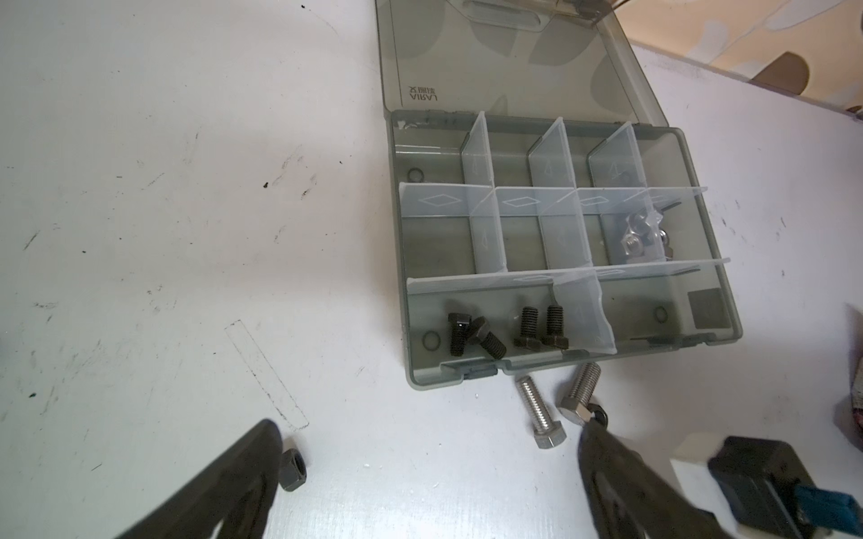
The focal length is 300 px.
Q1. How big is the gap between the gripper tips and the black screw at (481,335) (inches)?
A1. approx. 5.8 in

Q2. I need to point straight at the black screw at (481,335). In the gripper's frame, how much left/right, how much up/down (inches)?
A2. right 1.6 in; down 2.5 in

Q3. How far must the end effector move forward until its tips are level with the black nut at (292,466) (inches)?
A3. approx. 2.3 in

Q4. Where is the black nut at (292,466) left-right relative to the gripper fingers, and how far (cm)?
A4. left 9.0 cm

